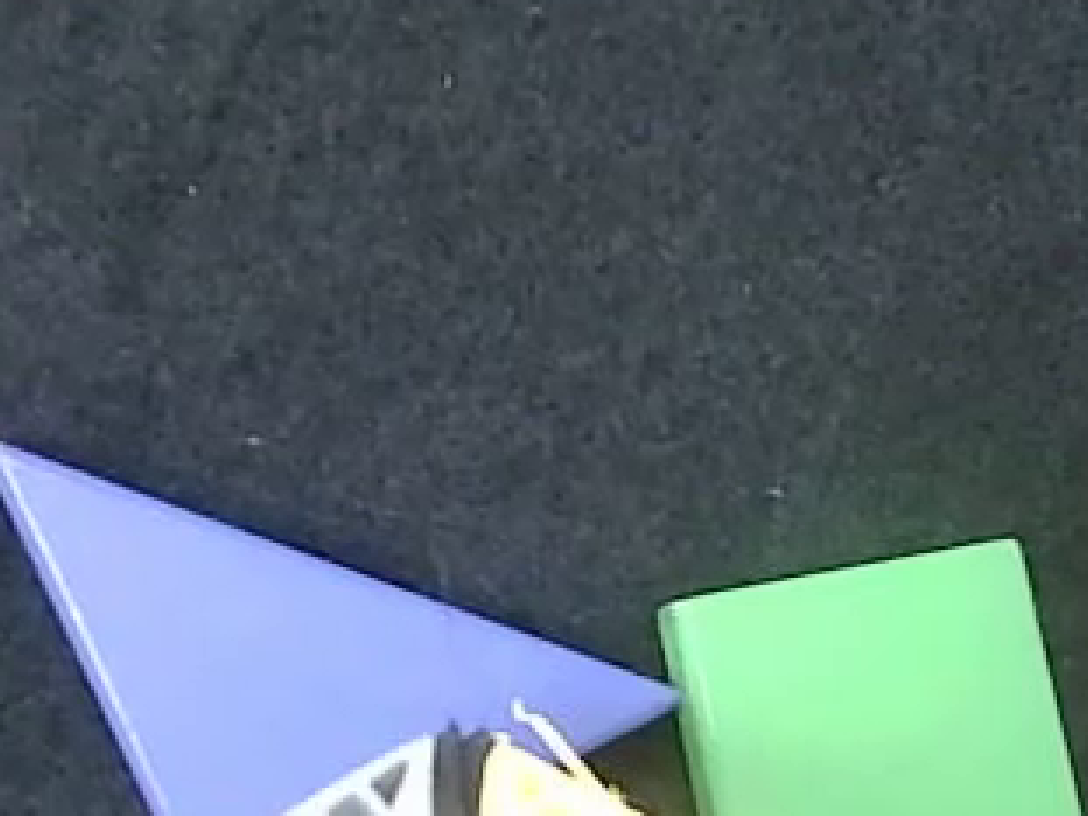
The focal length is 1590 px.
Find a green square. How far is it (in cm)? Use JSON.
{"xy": [872, 730], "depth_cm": 14.7}
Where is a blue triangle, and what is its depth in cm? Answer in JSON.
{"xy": [250, 667], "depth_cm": 14.0}
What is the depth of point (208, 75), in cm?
15.4
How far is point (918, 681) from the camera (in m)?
0.148
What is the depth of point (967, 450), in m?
0.162
